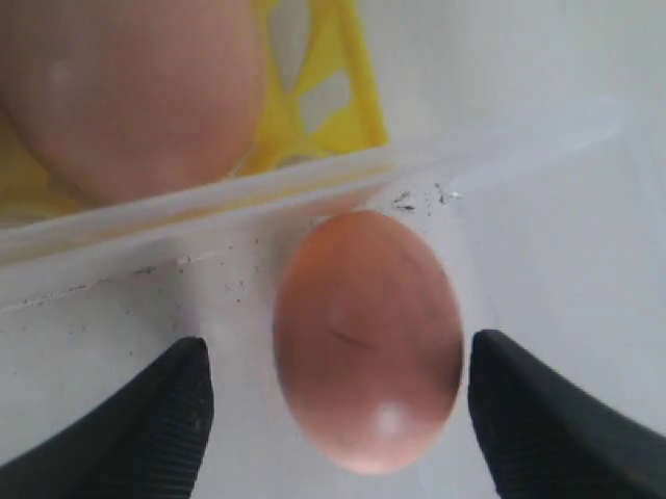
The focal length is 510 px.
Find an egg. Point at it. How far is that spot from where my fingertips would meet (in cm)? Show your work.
Where the fingertips would meet: at (338, 373), depth ≈ 12.0 cm
Egg: at (366, 337), depth ≈ 9.9 cm
Ahead = object depth − fingertip depth = 9.9 − 12.0 = -2.1 cm
Right of the fingertips ≈ 0.5 cm
Down from the fingertips ≈ -1.3 cm
Distance = √(ahead² + right² + down²) = √((-2.1)² + 0.5² + (-1.3)²) = 2.5 cm
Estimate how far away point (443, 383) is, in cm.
10.3
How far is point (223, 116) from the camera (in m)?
0.081
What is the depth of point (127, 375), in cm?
12.5
